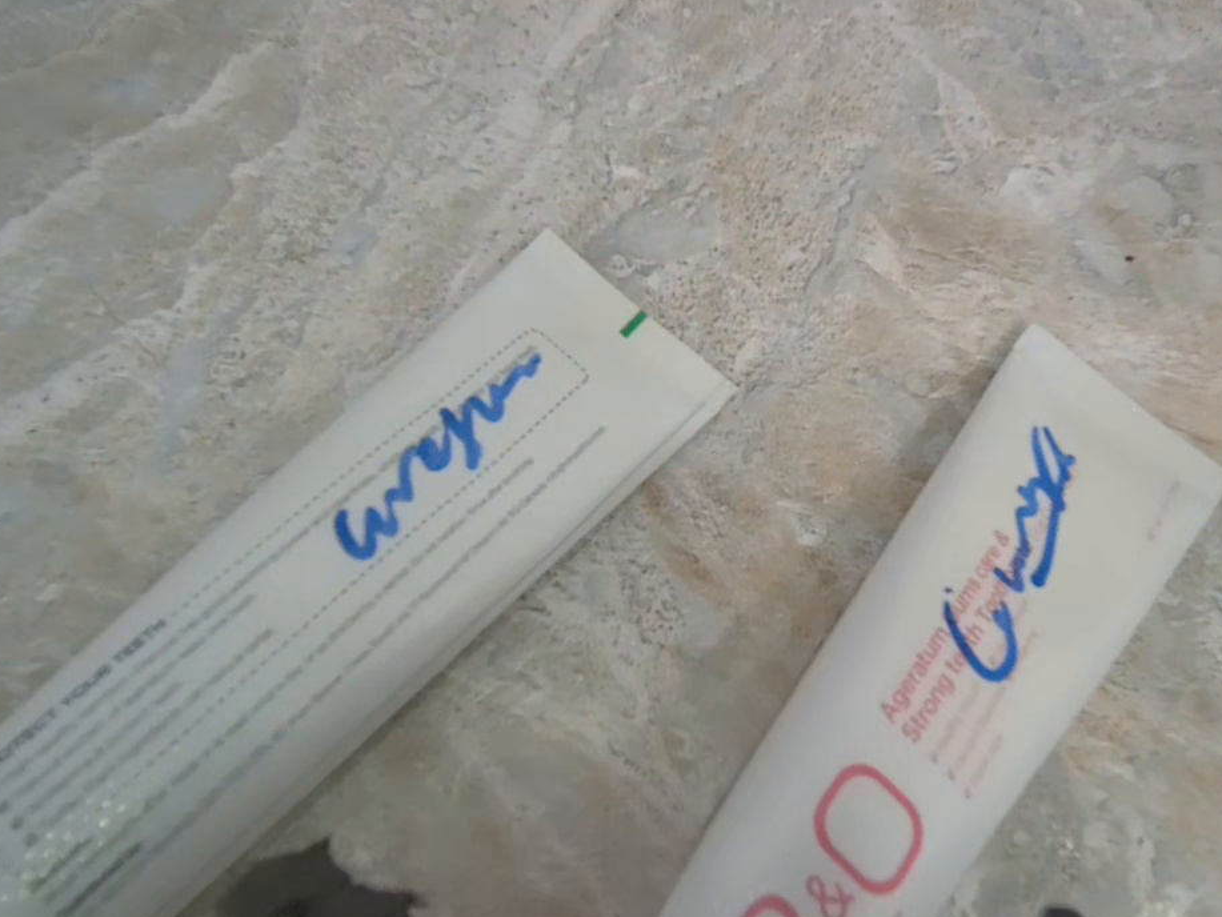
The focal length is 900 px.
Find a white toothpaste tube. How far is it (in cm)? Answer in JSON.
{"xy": [1062, 508], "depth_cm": 16.3}
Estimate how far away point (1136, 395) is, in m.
0.186
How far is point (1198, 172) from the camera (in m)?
0.213
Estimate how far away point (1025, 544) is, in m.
0.158
